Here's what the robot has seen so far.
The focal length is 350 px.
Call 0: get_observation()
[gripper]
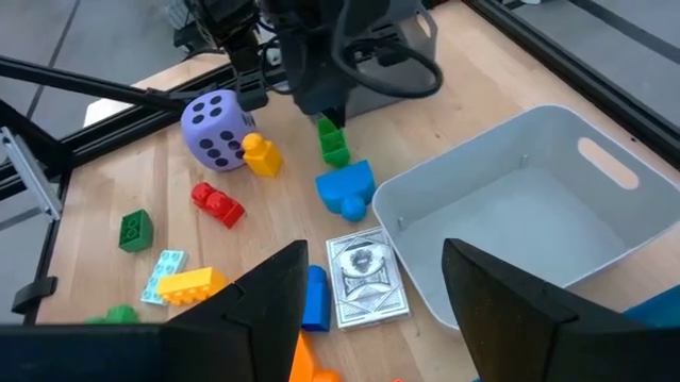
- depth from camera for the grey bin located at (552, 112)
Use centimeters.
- about 30.5 centimetres
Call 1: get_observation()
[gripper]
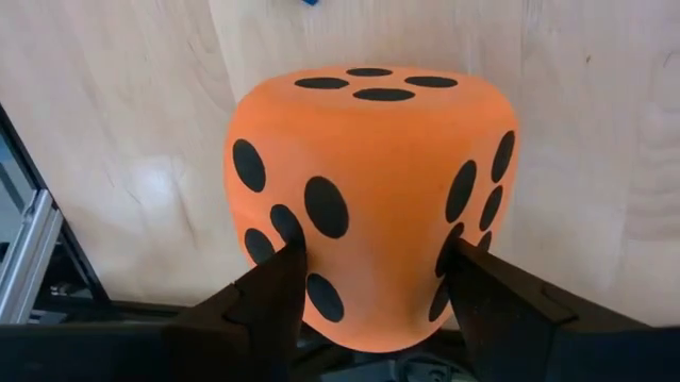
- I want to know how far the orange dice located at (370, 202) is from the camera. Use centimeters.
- about 8.5 centimetres
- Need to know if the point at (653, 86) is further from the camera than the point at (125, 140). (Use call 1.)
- no
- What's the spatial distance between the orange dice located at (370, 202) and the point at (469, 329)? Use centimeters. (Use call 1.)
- about 4.1 centimetres
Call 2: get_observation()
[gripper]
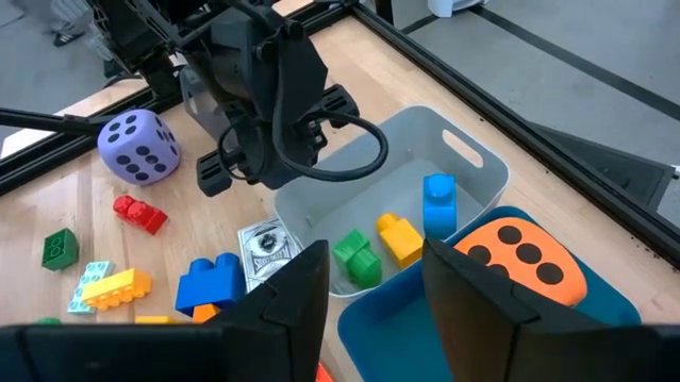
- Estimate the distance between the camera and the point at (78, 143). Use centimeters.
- about 59.5 centimetres
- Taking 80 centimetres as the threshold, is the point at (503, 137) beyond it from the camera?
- no
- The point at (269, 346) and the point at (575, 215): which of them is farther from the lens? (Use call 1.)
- the point at (575, 215)
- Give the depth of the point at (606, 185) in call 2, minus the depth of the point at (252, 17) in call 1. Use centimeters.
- 16.7 centimetres
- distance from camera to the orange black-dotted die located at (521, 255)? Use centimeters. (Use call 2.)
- about 25.2 centimetres
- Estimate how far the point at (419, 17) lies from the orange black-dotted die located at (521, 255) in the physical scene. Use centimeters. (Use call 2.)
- about 220.6 centimetres
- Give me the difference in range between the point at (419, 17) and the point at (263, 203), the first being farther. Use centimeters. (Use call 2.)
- about 167.5 centimetres
